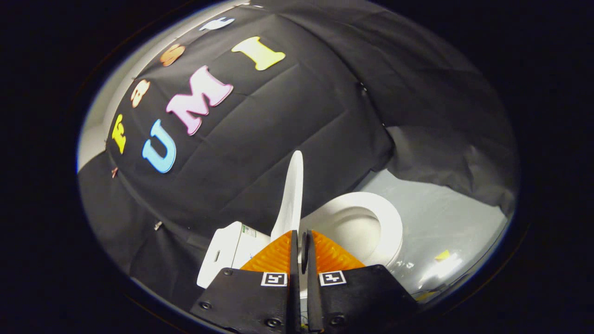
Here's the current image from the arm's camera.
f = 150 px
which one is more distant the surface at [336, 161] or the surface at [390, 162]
surface at [390, 162]
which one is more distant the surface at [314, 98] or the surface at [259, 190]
surface at [259, 190]
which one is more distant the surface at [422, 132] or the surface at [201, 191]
surface at [201, 191]
